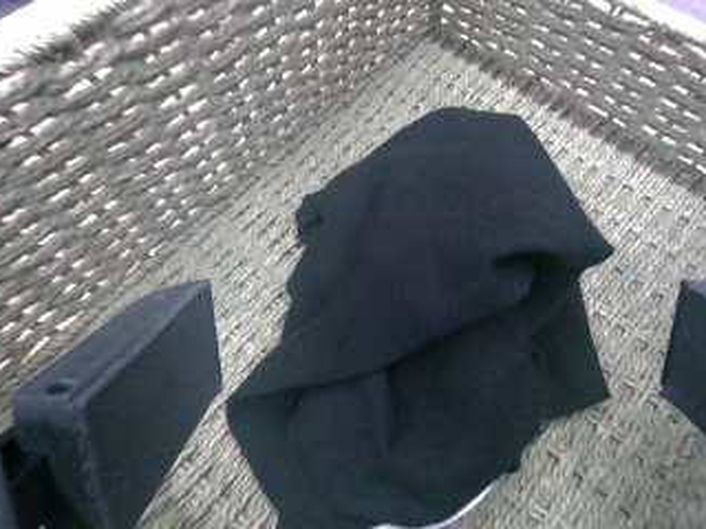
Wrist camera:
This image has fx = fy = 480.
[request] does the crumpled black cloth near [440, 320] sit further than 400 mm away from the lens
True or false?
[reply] false
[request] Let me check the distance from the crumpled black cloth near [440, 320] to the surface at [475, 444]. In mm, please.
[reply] about 42 mm
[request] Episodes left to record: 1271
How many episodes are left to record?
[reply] 1271 episodes
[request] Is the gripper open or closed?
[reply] The gripper is open.
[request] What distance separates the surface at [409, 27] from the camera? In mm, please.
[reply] about 304 mm
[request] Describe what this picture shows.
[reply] A crumpled black cloth lies in a woven basket, with dark gripper fingers at the left and right edges.
